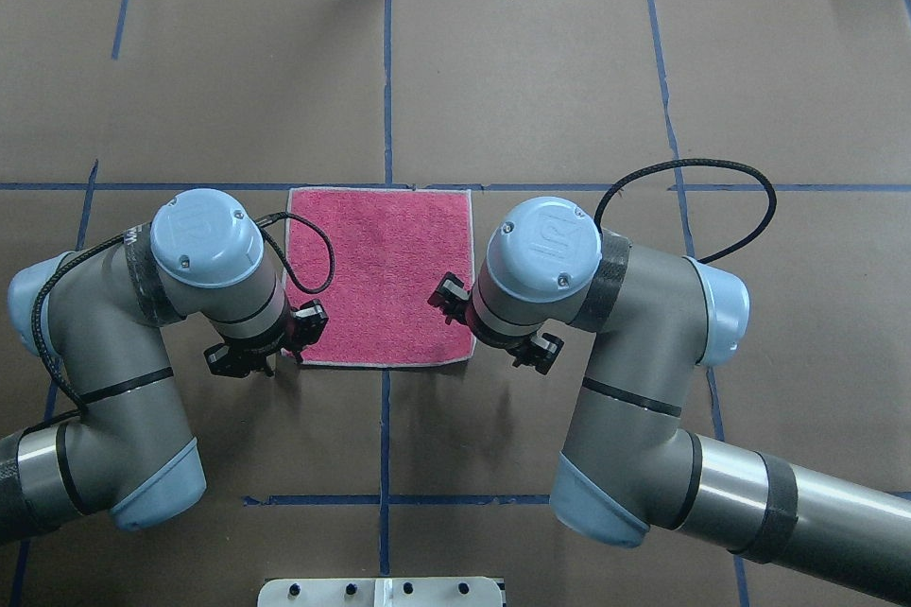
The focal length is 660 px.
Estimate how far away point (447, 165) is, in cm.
91.0
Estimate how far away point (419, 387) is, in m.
0.80
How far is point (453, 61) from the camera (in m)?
0.97
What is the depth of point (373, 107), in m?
0.94
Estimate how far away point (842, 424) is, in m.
0.79
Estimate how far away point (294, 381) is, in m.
0.80
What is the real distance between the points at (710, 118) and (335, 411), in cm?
66.0
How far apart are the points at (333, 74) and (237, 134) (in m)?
0.17
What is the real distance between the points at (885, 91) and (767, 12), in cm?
20.2
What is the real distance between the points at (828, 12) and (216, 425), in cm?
107.3
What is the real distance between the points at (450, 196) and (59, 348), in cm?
52.6
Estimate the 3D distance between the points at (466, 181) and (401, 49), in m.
0.24
